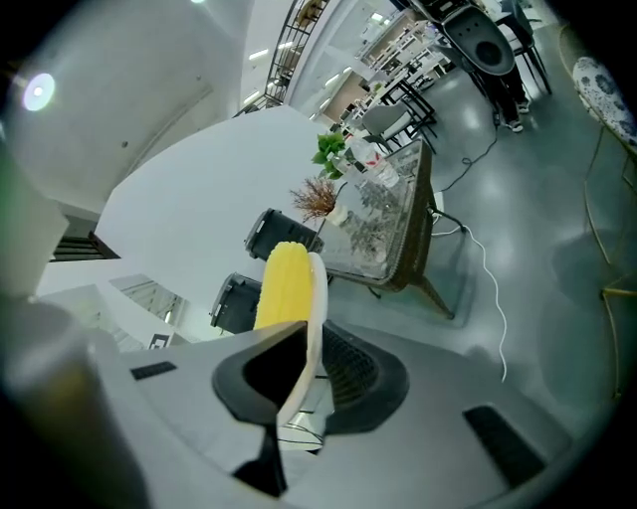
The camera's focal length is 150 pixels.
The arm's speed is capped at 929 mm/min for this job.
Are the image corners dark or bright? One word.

Dark

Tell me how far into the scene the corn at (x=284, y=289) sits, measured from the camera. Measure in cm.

12.4

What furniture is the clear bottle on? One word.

Table

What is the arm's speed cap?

929 mm/min

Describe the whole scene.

A gripper holds a yellow object and a white, thin-edged item in a large indoor space, seen through a tilted wide-angle view. Behind them is a table with a bottle and plants, with chairs and more tables further back. A person in dark trousers stands near the top, and a white cable runs across the shiny grey floor.

